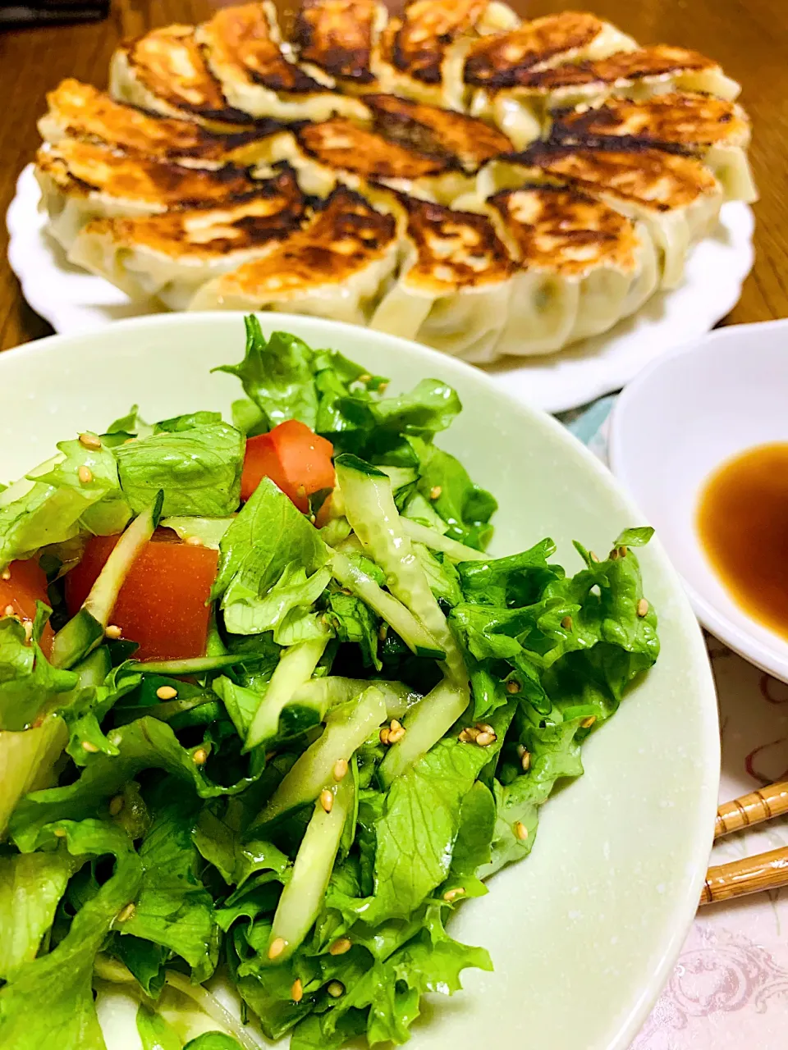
From the viewpoint of this photo, the sliced cucumber at [394, 550] is 10 inches away.
A grasp on the red tomato piece at [154, 595] requires a jaw opening of about 1 inch.
The distance between the camera and the gyoza dumpling at [599, 86] comes out to 17 inches.
The physical length of the sliced cucumber at [394, 550] comes to roughly 2 inches.
